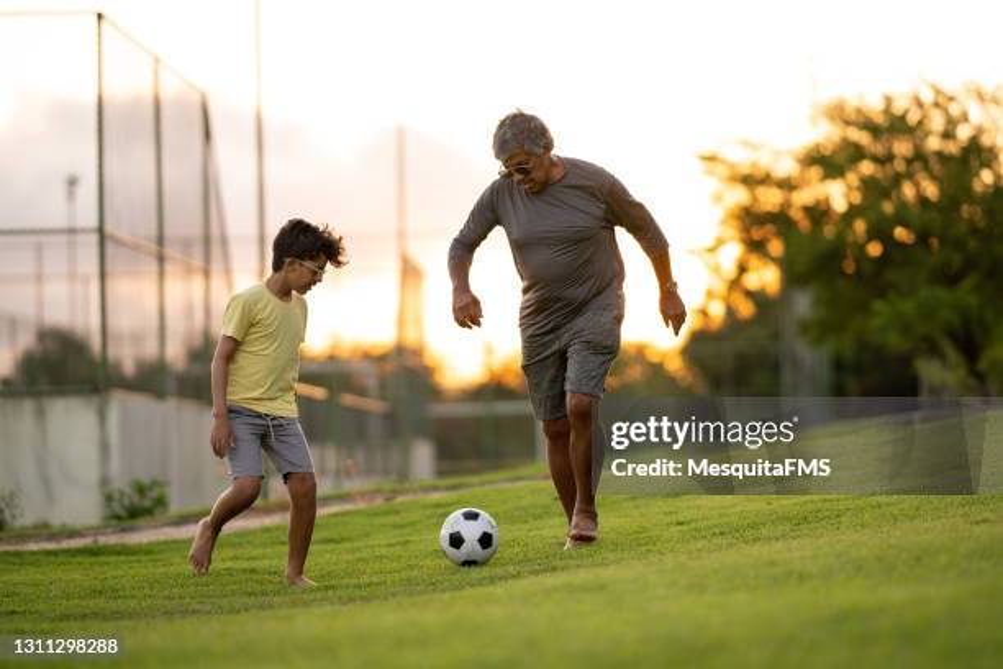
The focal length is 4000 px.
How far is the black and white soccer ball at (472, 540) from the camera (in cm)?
1782.8
